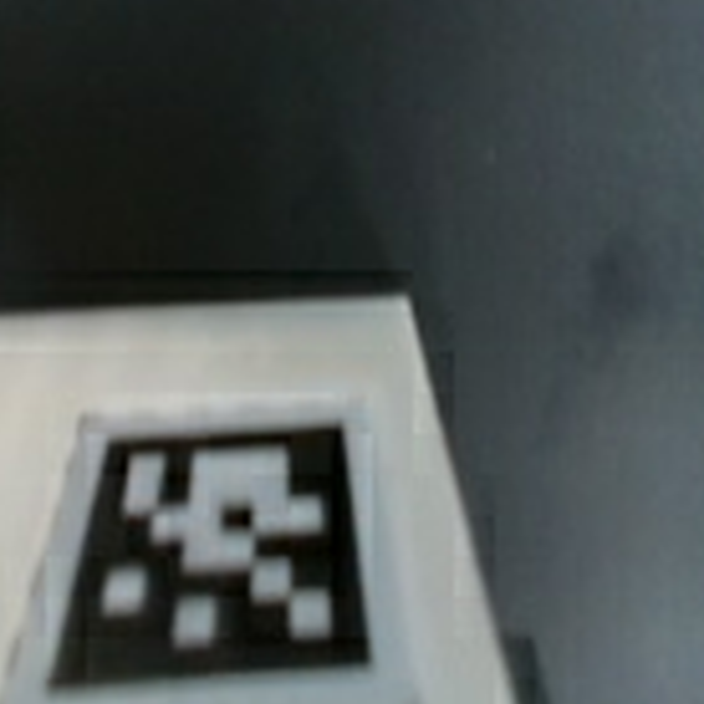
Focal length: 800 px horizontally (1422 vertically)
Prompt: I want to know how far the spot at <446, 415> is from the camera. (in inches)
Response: 3.4 inches

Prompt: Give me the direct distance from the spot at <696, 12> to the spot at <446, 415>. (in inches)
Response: 1.3 inches

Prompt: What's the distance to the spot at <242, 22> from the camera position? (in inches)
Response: 3.0 inches

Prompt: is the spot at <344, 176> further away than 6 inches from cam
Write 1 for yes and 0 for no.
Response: 0

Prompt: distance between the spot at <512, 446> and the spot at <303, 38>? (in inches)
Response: 1.3 inches

